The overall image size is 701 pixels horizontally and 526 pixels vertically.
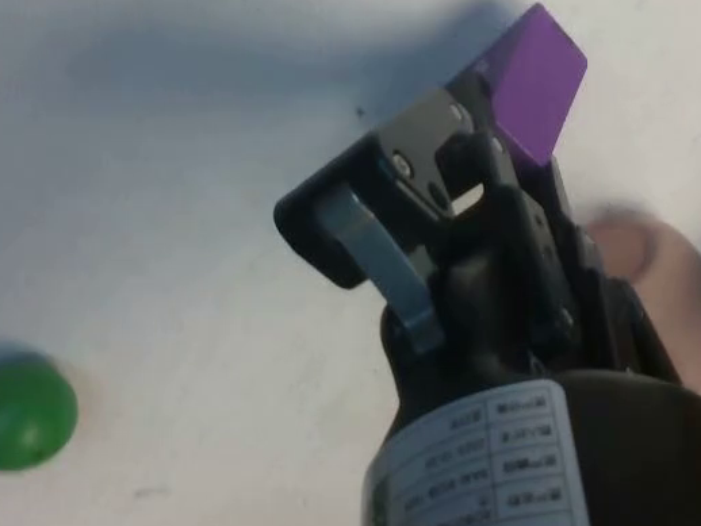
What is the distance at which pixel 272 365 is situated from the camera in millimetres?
356

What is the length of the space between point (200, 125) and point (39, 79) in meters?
0.050

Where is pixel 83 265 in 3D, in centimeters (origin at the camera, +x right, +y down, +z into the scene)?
(-9.8, 0.1, 30.6)

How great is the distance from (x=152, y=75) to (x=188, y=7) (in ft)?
0.083

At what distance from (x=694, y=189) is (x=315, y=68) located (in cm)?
16.4

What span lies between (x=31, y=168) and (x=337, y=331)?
137 mm

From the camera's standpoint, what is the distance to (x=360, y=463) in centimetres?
41.0

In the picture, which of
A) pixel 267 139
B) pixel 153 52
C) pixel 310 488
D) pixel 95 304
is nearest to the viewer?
pixel 153 52

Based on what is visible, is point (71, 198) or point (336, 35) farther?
point (71, 198)

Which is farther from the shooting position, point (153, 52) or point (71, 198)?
point (71, 198)

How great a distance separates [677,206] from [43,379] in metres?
0.257

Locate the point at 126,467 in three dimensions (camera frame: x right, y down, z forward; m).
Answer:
(-0.103, 0.094, 0.383)

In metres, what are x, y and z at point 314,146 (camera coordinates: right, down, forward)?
(-0.013, -0.041, 0.288)

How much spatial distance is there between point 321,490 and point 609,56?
0.253 m

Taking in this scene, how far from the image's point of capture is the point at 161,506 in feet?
1.330

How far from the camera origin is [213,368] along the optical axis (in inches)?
13.83

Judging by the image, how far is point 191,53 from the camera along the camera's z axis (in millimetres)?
261

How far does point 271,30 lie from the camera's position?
259 millimetres

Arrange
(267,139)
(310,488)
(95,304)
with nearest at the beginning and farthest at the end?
(267,139), (95,304), (310,488)

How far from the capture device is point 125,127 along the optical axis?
0.273m

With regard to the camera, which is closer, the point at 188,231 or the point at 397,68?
the point at 397,68

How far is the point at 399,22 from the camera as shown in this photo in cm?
26.4

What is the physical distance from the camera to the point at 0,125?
10.51 inches
